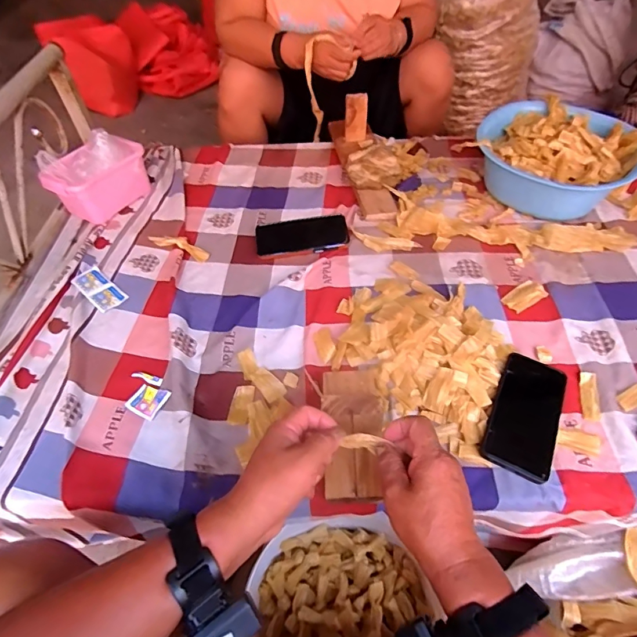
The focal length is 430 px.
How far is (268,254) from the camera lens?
2.409ft

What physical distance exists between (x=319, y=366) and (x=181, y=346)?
0.655 ft

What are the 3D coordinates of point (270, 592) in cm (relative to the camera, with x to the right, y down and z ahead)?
(-6.6, 37.6, 58.7)

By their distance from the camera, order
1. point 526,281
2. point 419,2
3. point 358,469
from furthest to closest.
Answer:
1. point 419,2
2. point 526,281
3. point 358,469

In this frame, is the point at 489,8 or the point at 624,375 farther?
the point at 489,8

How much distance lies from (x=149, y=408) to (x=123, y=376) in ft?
0.235

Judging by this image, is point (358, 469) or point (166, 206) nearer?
point (358, 469)

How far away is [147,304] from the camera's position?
27.34 inches

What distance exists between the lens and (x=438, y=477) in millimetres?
360

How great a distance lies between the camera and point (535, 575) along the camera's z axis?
625 millimetres

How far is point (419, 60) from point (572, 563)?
102.5 centimetres

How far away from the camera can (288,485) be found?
1.216 feet

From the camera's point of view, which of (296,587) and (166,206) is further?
(166,206)

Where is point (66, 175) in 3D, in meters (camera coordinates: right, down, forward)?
(-0.467, -0.265, 0.791)

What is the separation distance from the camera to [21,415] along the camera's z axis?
57.0 cm

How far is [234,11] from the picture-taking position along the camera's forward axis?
92.9 cm

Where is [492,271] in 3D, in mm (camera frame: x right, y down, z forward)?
(280, -75, 687)

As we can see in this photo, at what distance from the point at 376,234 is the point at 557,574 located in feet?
1.928

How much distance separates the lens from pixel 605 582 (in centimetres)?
59.3

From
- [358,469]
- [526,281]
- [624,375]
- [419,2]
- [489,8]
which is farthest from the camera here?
[489,8]

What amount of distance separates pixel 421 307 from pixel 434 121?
0.690m

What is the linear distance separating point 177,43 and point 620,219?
6.260ft

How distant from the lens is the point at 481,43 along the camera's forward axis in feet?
3.761
